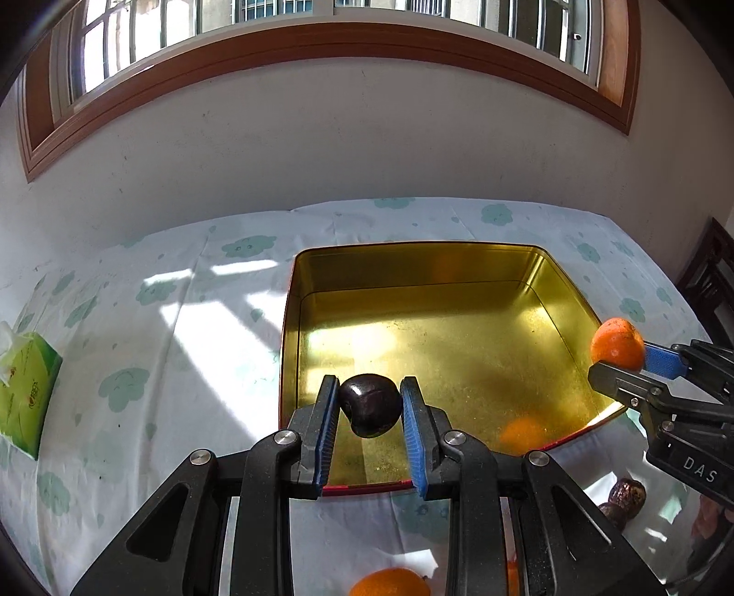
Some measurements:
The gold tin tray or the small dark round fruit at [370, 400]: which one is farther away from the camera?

the gold tin tray

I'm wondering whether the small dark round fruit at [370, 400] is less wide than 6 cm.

yep

